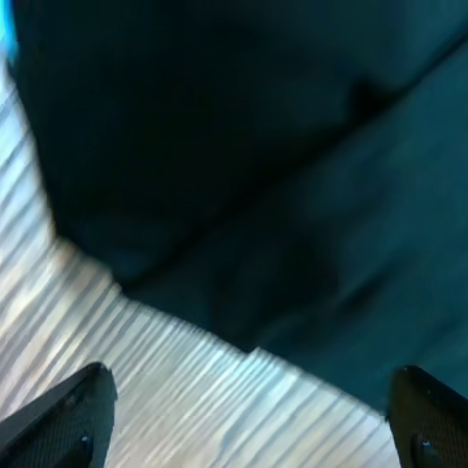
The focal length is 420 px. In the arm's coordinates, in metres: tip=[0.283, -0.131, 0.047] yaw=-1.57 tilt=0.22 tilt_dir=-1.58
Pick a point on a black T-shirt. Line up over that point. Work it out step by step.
Black T-shirt: at (360, 169)
Going straight down, the gripper lands at: (218, 276)
Offset right in the image ≈ 0.047 m
Offset up in the image ≈ 0.034 m
Image right, in the arm's axes = (cos(yaw), sin(yaw)) = (cos(-1.57), sin(-1.57)) = (0.001, -1.000)
Image up, in the arm's axes = (-sin(yaw), cos(yaw)) = (1.000, 0.001)
Move = offset right × image right + offset up × image up = 0.047 × (0.001, -1.000) + 0.034 × (1.000, 0.001) = (0.034, -0.047) m
New position = tip + move = (0.283, -0.131) + (0.034, -0.047) = (0.317, -0.178) m
Length of the move = √(0.034² + (-0.047)²) = 0.058 m
Lined up to begin with (within 0.02 m)? 0.058 ≥ 0.02, so no
